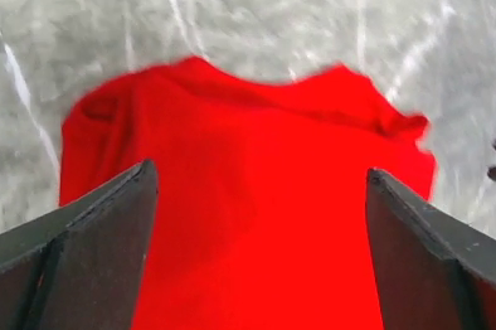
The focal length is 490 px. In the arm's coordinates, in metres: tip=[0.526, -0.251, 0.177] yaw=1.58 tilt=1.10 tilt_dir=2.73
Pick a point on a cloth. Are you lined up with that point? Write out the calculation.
Cloth: at (258, 323)
Spot straight below the gripper: (93, 164)
Error right in the image: about 0.112 m
Error up in the image: about -0.106 m
Image right, in the arm's axes = (cos(yaw), sin(yaw)) = (cos(1.58), sin(1.58)) = (-0.009, 1.000)
Image up, in the arm's axes = (-sin(yaw), cos(yaw)) = (-1.000, -0.009)
Move = error right * image right + error up * image up = 0.112 * (-0.009, 1.000) + (-0.106) * (-1.000, -0.009) = (0.105, 0.113) m
Goal = tip + move = (0.526, -0.251) + (0.105, 0.113) = (0.631, -0.138) m
Length of the move = sqrt(0.105^2 + 0.113^2) = 0.154 m
Lined up (within 0.02 m)? 0.154 >= 0.02, so no
